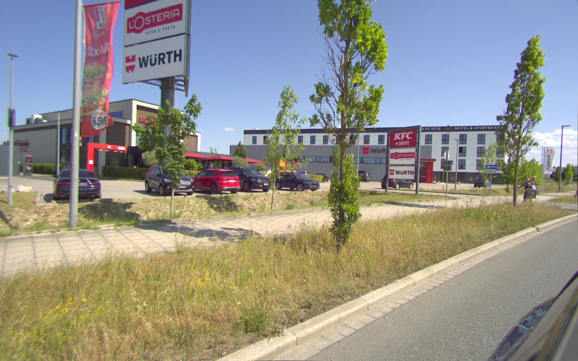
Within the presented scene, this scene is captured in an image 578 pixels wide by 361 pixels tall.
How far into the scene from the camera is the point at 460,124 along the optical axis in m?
77.8

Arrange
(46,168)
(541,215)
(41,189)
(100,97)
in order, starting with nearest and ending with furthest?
(100,97)
(541,215)
(41,189)
(46,168)

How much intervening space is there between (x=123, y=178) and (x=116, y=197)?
17.9 metres

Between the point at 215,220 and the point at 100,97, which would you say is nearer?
the point at 215,220

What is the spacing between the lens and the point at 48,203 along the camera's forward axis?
12.9 m

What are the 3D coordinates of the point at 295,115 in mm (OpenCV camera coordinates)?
(556, -3223, 16139)

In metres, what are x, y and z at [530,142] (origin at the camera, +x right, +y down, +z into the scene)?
(10.08, -1.38, 12.25)

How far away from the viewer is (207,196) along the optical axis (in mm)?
17326

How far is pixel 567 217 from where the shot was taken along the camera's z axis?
1110 cm

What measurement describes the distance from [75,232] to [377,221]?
738cm

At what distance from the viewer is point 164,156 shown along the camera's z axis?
1165 cm

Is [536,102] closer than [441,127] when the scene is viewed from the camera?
Yes

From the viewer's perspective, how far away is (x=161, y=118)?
11255 millimetres

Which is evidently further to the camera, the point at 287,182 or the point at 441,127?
the point at 441,127

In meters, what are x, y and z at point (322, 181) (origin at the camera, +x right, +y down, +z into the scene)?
(5.40, 0.56, 43.01)

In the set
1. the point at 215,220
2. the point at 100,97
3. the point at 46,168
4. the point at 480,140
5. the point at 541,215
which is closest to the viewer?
the point at 215,220

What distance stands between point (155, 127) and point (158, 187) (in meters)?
6.32

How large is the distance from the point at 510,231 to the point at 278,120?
10.4 metres

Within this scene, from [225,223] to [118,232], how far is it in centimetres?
246

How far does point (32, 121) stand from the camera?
1948 inches

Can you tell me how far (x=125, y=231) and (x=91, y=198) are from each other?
35.1ft

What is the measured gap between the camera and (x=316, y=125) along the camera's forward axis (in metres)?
5.68

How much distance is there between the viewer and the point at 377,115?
5.25 m
